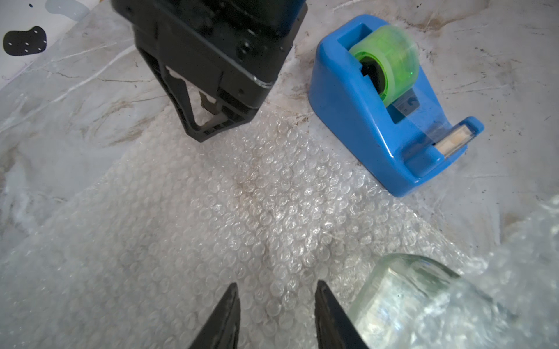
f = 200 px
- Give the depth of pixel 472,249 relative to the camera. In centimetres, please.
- About 13.3 cm.
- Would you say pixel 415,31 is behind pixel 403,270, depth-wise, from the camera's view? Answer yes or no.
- yes
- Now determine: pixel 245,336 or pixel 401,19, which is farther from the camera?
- The farther one is pixel 401,19.
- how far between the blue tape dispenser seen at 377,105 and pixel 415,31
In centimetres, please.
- I'd say 13.4 cm.
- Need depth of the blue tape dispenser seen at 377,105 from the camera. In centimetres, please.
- 12.6 cm, roughly.
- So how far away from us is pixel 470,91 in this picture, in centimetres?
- Maybe 16.7 cm.
